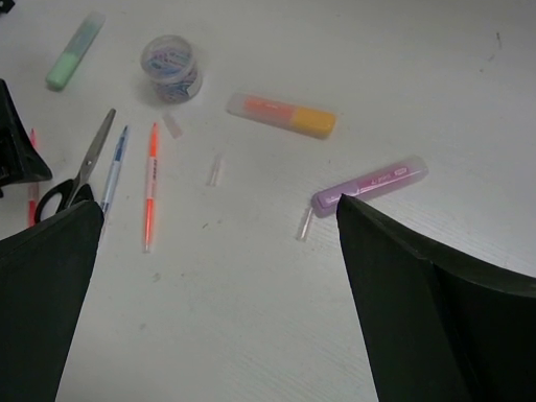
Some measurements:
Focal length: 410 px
Along the gripper's pointing direction, would the thin red highlighter pen at (150, 187) lie beyond a 40 cm advance? Answer in JSON.
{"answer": false}
Looking at the image, how far left or right of the fingertips is the orange highlighter at (312, 122) (centimetres)? Round it. Answer in JSON. Use signs: + is left.
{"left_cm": -9}
From the tips of the fingers, how far is it to the purple highlighter at (388, 180) (centimetres)? Round it. Answer in JSON.
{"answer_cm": 30}
What is the lateral distance, with direction, from the gripper tips to the thin red highlighter pen at (150, 187) (centimetres)? Round it. Answer in JSON. Use signs: + is left.
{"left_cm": 8}
Gripper needs to go left or right to reach the blue pen at (111, 183)? Answer in JSON.
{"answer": "left"}
Question for the scene: gripper goes 30 cm ahead in its facing direction — is the blue pen at (111, 183) still beyond it? Answer in JSON.
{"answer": false}
